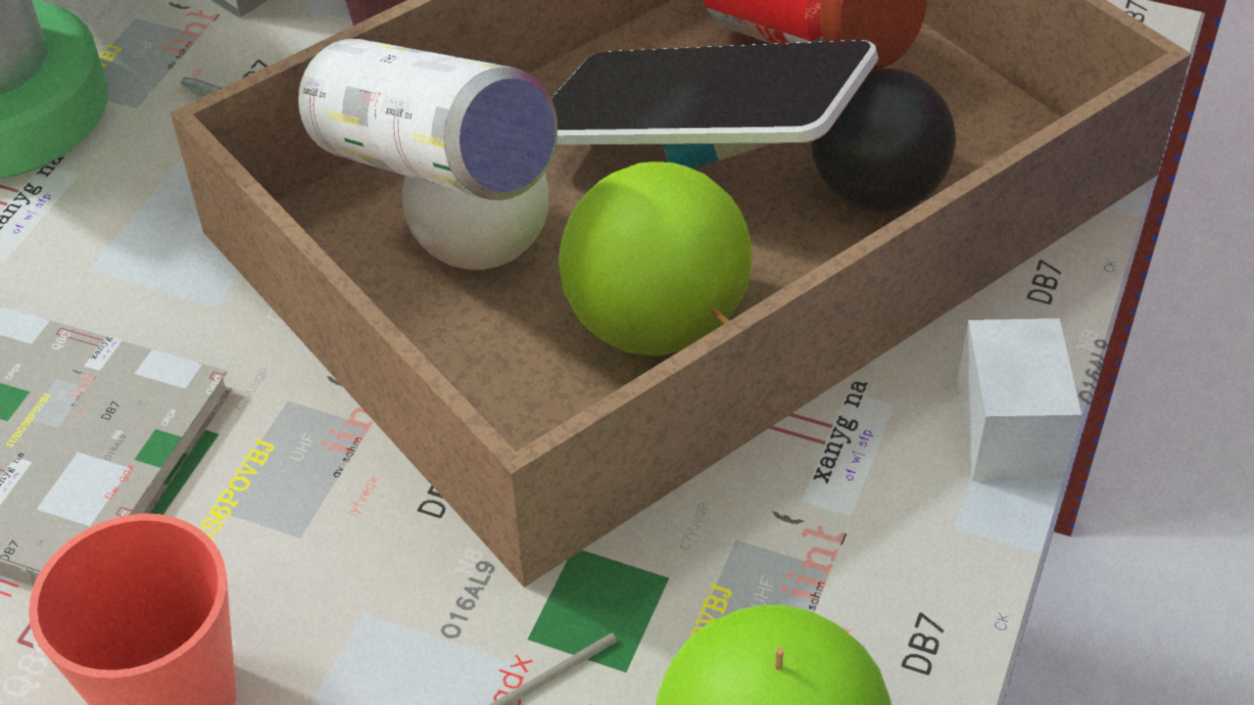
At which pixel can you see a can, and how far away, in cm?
[430, 117], 70.2 cm

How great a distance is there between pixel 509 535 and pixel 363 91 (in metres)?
0.197

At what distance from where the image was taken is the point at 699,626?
70.1 cm

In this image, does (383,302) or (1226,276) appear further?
(1226,276)

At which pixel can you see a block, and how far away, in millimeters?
[1017,399], 719 millimeters

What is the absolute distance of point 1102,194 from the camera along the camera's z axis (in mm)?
839

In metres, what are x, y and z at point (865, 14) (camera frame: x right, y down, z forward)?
(0.112, -0.159, 0.840)

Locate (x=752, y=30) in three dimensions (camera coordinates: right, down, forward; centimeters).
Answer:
(6.3, -16.2, 89.6)

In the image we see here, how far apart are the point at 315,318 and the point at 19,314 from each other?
0.143 m

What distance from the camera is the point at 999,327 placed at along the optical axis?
745 millimetres

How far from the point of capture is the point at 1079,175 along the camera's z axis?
0.811 meters

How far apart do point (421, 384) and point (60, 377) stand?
0.186 m

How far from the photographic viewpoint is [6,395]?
2.524 ft

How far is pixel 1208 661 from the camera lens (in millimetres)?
1679

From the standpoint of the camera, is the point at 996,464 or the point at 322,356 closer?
the point at 996,464

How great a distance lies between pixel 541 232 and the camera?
84.3 centimetres

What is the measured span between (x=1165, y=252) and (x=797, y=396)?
138.5 cm

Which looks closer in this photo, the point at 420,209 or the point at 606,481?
the point at 606,481

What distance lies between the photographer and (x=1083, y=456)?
5.526 ft
